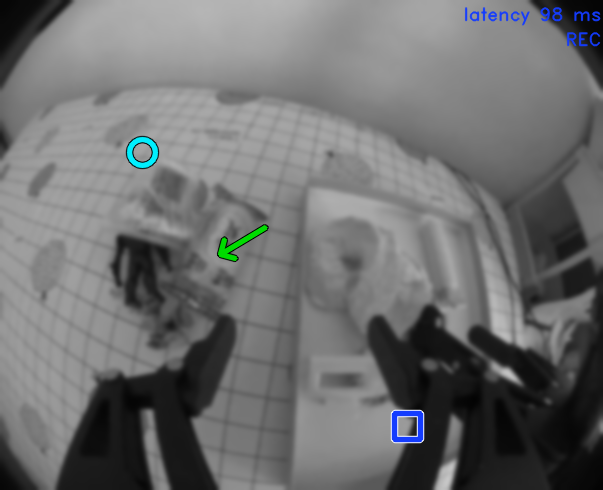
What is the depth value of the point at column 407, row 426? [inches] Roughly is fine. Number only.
7
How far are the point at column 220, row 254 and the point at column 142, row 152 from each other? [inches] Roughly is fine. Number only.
8
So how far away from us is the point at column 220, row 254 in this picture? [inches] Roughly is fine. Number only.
7
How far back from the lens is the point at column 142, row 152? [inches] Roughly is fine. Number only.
8
